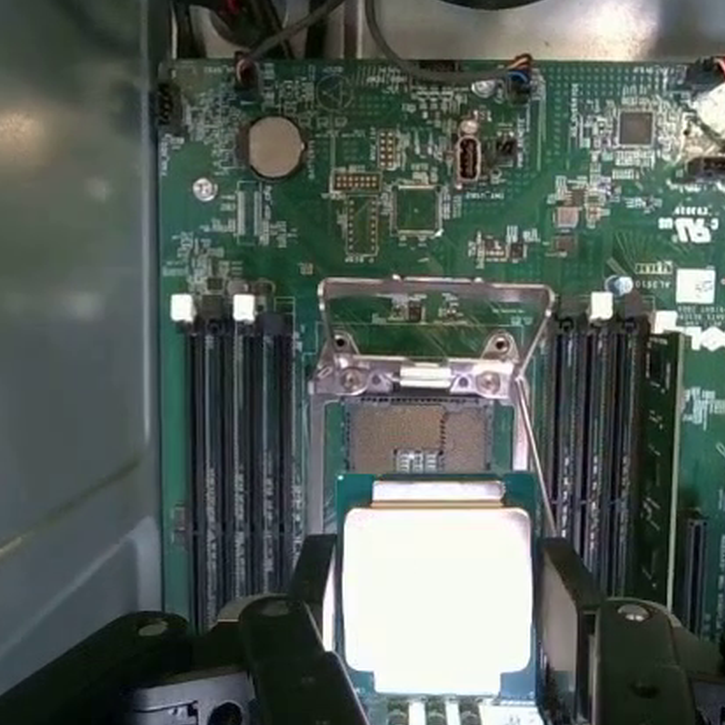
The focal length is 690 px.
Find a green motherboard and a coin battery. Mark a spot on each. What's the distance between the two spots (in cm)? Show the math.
Green motherboard: pixel (404, 174), depth ≈ 23.8 cm
Coin battery: pixel (276, 143), depth ≈ 23.3 cm
Gap in the image plane ≈ 4.4 cm
Depth gap = 23.8 - 23.3 = 0.5 cm
Straight-line distance = √(gap in the image plane² + depth gap²) = √(4.4² + 0.5²) = 4.4 cm
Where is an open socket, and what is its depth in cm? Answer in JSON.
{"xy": [415, 439], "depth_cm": 23.8}
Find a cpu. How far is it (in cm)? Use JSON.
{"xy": [436, 587], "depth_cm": 14.1}
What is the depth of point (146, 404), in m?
0.239
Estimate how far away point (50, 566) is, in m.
0.173
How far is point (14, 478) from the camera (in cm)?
15.6
